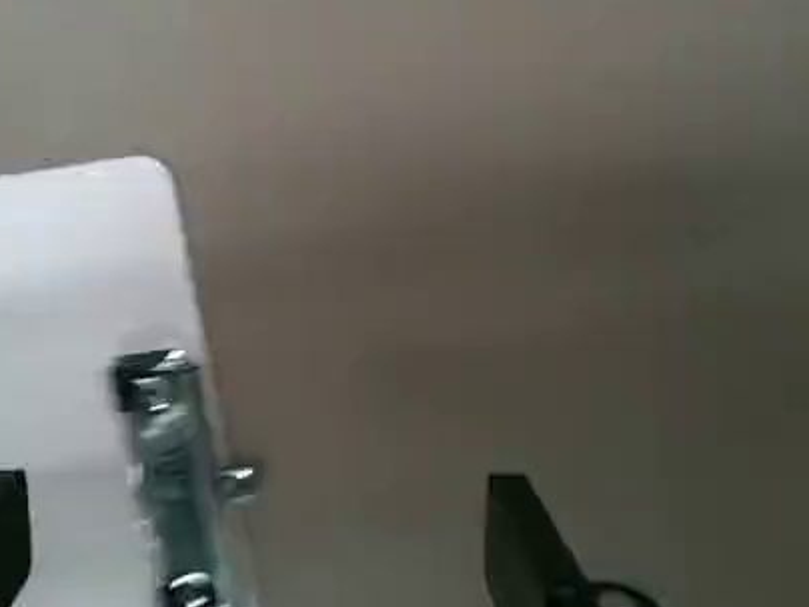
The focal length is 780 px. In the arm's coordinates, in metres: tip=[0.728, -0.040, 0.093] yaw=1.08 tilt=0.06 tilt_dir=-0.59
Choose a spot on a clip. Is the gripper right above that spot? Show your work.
Clip: pixel (171, 487)
Going straight down, the gripper lands at: (284, 337)
Gap right in the image ≈ -0.038 m
Gap up in the image ≈ -0.051 m
Image right, in the arm's axes = (cos(yaw), sin(yaw)) = (cos(1.08), sin(1.08)) = (0.471, 0.882)
Image up, in the arm's axes = (-sin(yaw), cos(yaw)) = (-0.882, 0.471)
Move = gap right * image right + gap up * image up = -0.038 * (0.471, 0.882) + (-0.051) * (-0.882, 0.471) = (0.027, -0.058) m
Goal = tip + move = (0.728, -0.040) + (0.027, -0.058) = (0.755, -0.098) m
Length of the move = sqrt(0.027^2 + (-0.058)^2) = 0.064 m
Lined up (within 0.02 m)? 0.064 >= 0.02, so no
